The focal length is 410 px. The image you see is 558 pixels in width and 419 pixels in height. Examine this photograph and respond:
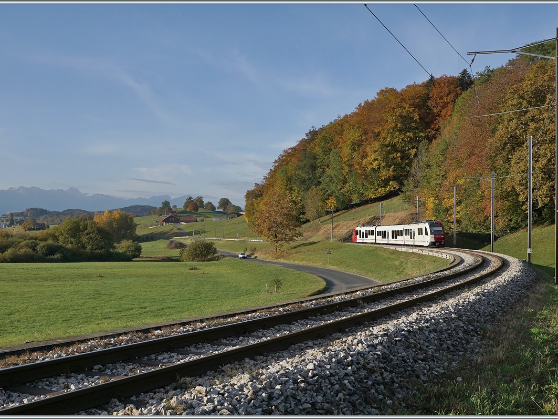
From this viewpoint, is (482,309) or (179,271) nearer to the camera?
(482,309)

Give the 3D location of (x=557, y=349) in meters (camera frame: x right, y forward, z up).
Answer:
(5.90, 8.75, -2.97)

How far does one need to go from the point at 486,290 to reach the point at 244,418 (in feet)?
42.3

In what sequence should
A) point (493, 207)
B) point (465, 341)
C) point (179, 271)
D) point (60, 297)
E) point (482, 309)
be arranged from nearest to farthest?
1. point (465, 341)
2. point (482, 309)
3. point (60, 297)
4. point (493, 207)
5. point (179, 271)

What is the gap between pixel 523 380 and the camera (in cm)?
689

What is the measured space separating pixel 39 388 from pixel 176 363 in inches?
80.0

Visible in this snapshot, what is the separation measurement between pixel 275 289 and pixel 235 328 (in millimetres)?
20125

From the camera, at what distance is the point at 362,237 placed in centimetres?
6207

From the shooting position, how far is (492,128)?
4640cm

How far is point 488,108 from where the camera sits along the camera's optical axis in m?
47.6

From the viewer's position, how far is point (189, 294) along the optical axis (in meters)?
30.2

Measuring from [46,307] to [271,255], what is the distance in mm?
48645

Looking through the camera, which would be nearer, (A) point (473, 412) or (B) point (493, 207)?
(A) point (473, 412)

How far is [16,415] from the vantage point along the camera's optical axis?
4554mm

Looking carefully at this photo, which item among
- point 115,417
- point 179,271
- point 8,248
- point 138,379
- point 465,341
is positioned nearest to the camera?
point 115,417

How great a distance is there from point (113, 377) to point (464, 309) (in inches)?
367

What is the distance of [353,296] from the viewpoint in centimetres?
1486

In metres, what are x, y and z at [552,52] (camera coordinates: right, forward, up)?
(44.10, 66.54, 25.31)

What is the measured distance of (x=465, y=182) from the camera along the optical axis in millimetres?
50315

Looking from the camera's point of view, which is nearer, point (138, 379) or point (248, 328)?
point (138, 379)

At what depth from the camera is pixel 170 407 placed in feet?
16.4

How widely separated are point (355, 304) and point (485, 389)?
697 centimetres

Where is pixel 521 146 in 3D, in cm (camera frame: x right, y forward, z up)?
(2423, 4118, 624)
